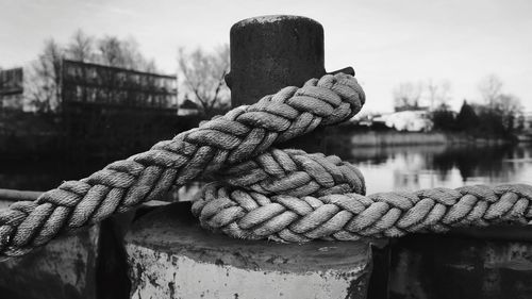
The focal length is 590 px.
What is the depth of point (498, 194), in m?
0.942
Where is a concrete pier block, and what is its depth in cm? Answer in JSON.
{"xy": [236, 262], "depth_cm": 92.3}
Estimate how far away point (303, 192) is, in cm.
93.9
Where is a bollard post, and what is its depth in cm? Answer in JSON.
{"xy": [277, 63], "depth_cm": 95.4}
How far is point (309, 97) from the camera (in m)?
0.940
